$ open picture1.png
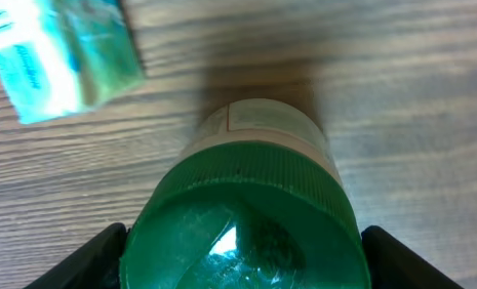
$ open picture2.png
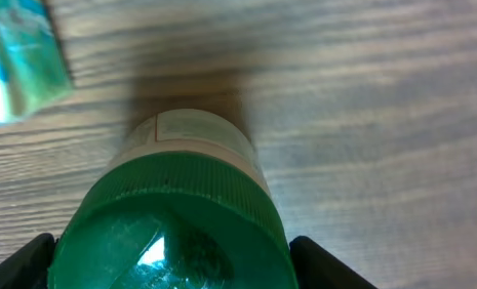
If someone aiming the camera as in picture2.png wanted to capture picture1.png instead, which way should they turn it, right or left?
left
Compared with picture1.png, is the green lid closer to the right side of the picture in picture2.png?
no
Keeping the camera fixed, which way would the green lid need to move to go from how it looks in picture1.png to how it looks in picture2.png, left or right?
left
